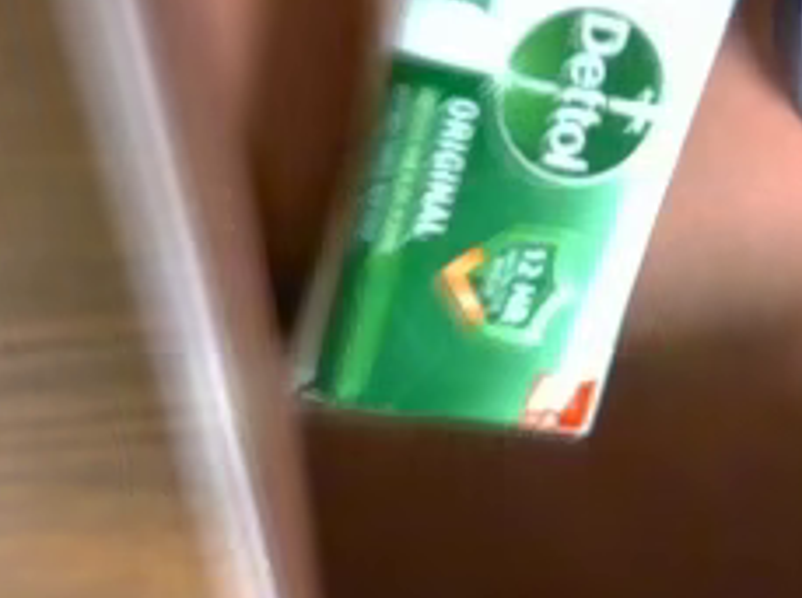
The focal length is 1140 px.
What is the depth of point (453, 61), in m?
0.175
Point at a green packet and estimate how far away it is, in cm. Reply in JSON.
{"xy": [555, 26], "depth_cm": 17.4}
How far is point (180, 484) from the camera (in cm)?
23.3
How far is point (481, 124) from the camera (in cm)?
17.9
